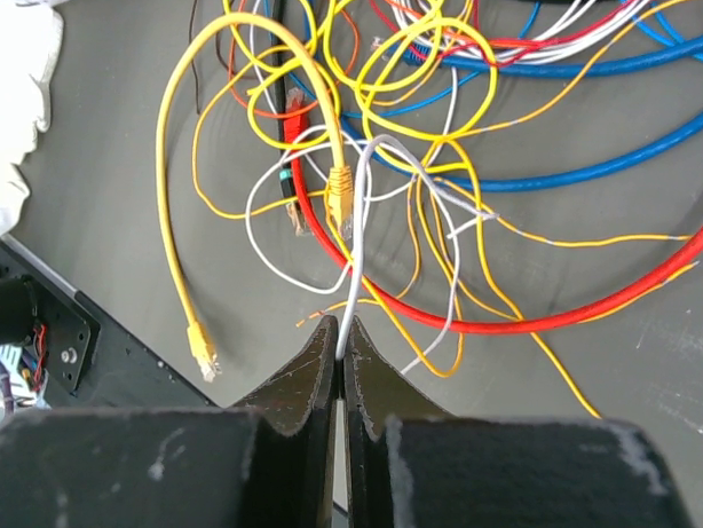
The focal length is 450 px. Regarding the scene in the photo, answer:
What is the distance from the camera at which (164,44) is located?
1.156 ft

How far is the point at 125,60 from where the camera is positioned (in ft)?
1.23

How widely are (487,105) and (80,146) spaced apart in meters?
0.36

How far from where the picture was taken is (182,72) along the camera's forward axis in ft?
1.06

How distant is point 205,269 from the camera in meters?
0.33

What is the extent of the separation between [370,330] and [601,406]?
0.12 meters

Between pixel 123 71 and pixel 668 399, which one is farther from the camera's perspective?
pixel 123 71

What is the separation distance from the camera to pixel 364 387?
8.7cm

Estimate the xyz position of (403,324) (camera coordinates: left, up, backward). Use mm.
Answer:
(-30, -34, -255)

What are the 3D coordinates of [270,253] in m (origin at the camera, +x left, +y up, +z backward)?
(0.054, 0.007, -0.301)

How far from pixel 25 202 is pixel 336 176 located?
38.3cm

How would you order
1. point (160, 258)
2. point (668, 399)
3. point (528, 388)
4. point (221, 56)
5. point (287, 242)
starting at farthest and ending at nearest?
point (160, 258), point (221, 56), point (287, 242), point (528, 388), point (668, 399)

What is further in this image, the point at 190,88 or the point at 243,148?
the point at 190,88

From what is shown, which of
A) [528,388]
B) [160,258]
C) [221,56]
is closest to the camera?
[528,388]

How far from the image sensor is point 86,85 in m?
0.40

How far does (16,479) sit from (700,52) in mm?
254

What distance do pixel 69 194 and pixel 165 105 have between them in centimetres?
15.7

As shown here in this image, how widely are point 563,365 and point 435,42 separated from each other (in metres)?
0.17

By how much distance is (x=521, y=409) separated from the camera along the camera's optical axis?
225mm

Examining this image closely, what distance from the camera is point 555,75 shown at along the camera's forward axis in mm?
211

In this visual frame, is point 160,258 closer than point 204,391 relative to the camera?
No

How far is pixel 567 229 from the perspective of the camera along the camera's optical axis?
215mm

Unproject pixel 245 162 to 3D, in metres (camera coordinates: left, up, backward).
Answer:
(0.074, 0.071, -0.312)
